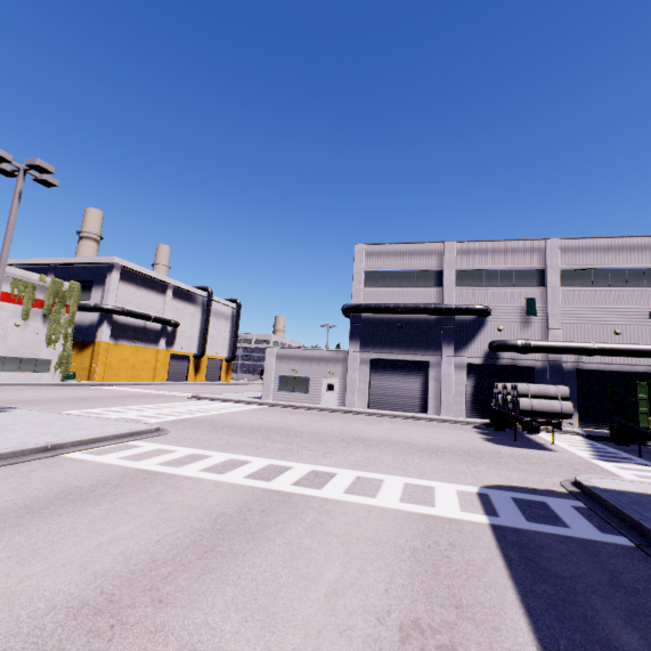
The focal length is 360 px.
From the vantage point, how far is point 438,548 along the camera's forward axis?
642 cm

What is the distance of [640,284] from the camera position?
1075 inches

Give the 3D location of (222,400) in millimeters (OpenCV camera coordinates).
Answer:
(-9070, 6682, 32790)

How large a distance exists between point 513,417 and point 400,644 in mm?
20589

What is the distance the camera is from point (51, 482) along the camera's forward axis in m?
8.68

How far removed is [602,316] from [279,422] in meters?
25.6

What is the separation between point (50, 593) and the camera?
464 cm

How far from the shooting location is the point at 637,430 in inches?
684

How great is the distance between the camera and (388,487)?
390 inches

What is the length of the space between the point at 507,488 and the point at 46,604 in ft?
34.8

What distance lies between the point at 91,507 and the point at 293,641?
5.39 m

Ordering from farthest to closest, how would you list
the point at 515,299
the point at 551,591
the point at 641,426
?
the point at 515,299 > the point at 641,426 > the point at 551,591

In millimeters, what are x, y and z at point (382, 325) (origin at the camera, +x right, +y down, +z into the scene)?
(5106, 2, 32313)

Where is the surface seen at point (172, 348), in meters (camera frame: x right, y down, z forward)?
(-24.13, 3.61, 58.58)

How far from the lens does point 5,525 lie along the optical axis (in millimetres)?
6412

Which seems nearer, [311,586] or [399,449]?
[311,586]

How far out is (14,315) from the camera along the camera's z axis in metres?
36.4

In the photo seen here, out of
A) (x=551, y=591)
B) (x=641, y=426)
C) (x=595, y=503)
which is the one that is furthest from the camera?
(x=641, y=426)

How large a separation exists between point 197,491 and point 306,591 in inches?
180

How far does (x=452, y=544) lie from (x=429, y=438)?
511 inches

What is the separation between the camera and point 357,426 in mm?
21749

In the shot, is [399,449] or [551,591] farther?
[399,449]

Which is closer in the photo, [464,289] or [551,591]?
[551,591]
